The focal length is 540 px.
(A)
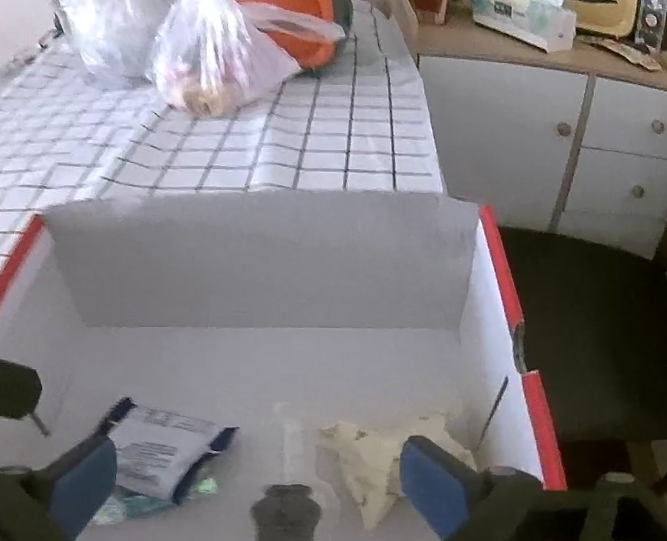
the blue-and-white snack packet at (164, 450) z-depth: 26.7 cm
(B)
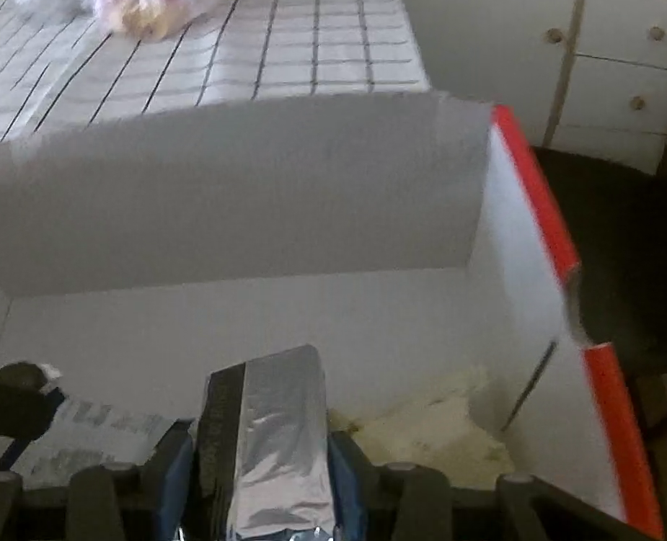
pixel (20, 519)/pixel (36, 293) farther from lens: pixel (36, 293)
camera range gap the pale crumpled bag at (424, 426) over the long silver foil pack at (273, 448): 6.4 cm
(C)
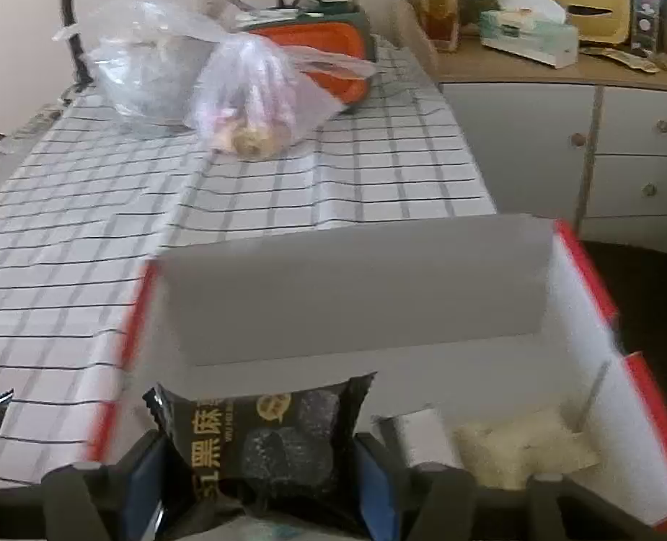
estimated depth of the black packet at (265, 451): 12.3 cm
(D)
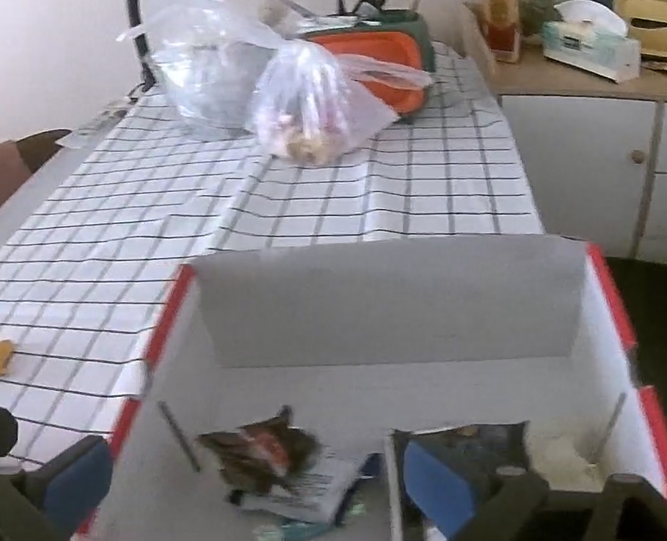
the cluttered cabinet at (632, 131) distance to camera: 77.0 cm
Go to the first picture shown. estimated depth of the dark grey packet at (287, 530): 25.3 cm
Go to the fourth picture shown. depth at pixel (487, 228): 52.3 cm
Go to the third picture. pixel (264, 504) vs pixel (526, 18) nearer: pixel (264, 504)
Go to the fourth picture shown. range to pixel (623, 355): 25.7 cm
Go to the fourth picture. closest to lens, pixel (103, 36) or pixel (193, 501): pixel (193, 501)
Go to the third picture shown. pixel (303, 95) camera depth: 60.9 cm
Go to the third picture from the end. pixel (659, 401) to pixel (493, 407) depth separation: 64.6 cm
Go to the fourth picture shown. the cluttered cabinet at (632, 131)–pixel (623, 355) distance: 67.6 cm
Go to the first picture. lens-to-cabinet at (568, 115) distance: 79.0 cm
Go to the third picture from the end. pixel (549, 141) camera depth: 85.1 cm
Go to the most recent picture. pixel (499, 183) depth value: 58.8 cm
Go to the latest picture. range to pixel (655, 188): 82.1 cm
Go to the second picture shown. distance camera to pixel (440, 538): 6.8 cm
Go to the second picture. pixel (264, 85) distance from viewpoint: 42.3 cm
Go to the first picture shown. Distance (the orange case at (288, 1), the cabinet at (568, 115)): 47.6 cm
